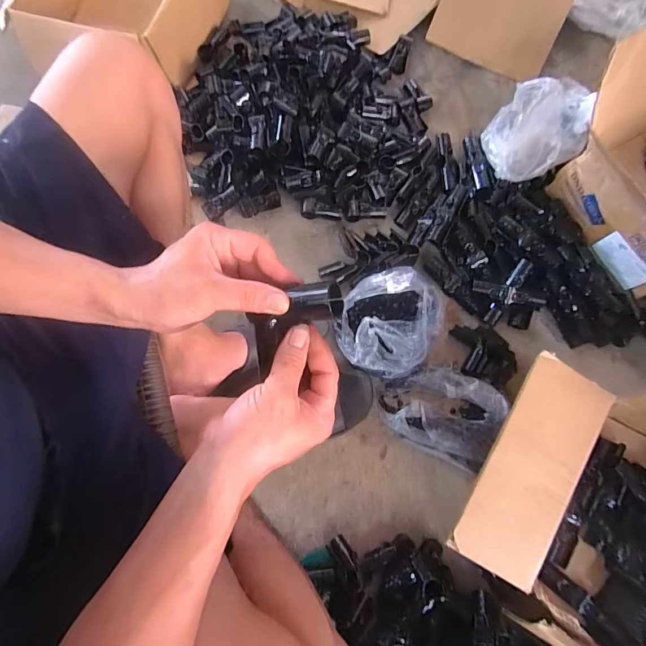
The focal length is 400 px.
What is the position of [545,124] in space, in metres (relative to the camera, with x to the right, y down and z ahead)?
(0.429, -0.382, 0.763)

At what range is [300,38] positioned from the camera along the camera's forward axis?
81.1 cm

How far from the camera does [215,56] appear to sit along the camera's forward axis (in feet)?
2.711

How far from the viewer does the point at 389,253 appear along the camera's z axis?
724mm

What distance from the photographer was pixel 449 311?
0.757m

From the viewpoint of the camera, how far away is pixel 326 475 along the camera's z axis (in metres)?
0.672

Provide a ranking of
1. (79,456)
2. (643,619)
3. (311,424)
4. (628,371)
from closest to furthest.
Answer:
(311,424)
(79,456)
(643,619)
(628,371)

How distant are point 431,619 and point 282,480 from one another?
0.295 metres

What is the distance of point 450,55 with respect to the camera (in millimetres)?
891

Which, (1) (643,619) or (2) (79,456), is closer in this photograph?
(2) (79,456)

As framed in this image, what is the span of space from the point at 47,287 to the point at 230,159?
1.680 feet

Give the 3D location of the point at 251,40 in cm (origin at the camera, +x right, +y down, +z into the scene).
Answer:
(-16.0, -62.7, 87.9)

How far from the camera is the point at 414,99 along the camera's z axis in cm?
84.1

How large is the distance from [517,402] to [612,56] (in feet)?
1.797

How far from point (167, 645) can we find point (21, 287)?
11.38 inches

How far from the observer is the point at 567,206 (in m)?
0.751

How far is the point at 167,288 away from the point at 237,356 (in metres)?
0.304

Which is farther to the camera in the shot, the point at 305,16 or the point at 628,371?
the point at 305,16

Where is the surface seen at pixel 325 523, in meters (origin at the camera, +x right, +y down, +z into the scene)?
(0.004, 0.330, 0.653)

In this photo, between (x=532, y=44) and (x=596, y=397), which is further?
(x=532, y=44)

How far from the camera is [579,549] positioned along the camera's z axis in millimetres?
623

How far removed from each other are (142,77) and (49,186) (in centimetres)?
15.8

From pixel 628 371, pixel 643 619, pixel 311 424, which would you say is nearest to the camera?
pixel 311 424
